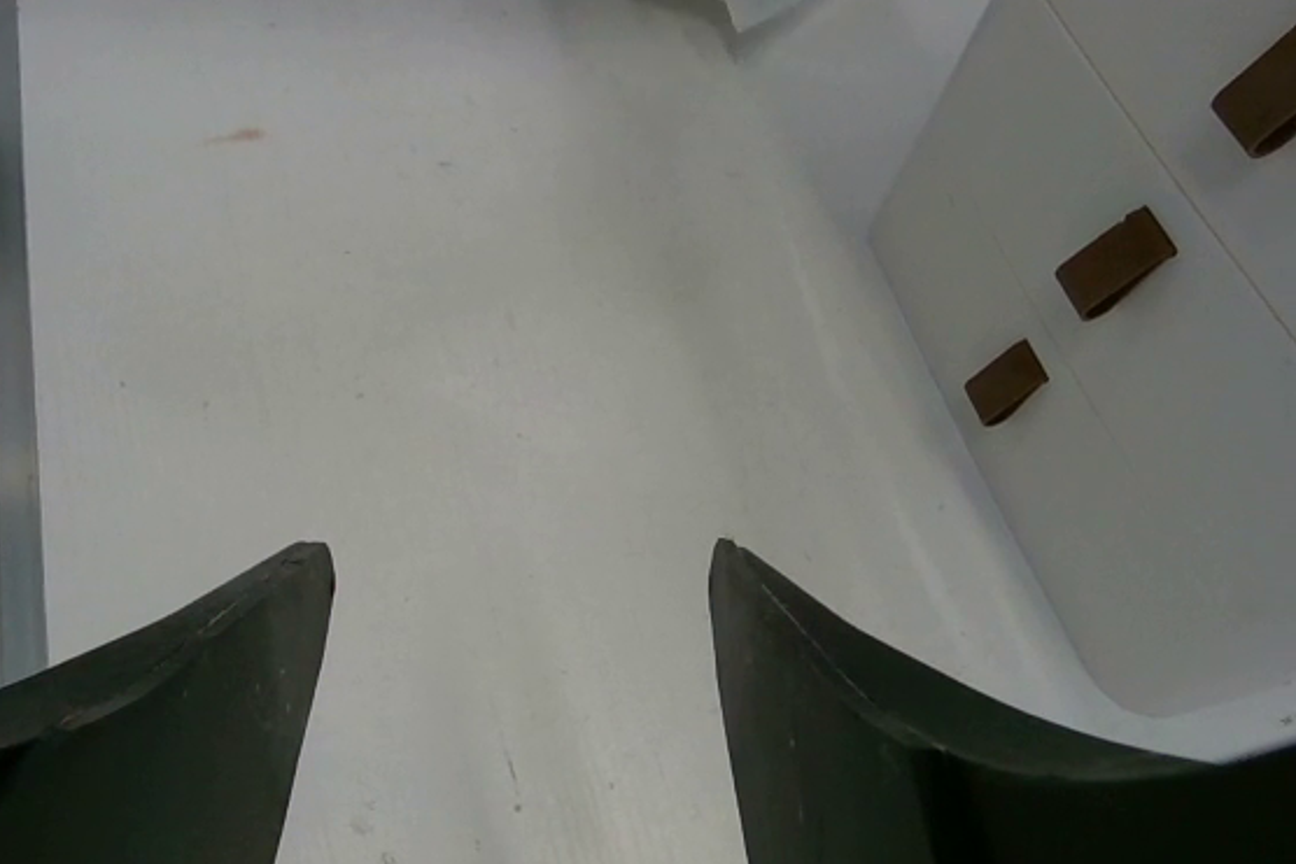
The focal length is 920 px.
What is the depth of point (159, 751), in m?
0.088
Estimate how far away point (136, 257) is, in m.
0.424
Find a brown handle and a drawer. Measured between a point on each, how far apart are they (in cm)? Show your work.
Brown handle: at (1099, 278), depth ≈ 30.5 cm
Drawer: at (1140, 476), depth ≈ 31.8 cm
Difference in the image plane ≈ 7.1 cm
Depth difference = 31.8 - 30.5 = 1.3 cm
Straight-line distance = √(difference in the image plane² + depth difference²) = √(7.1² + 1.3²) = 7.2 cm
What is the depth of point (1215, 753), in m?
0.354
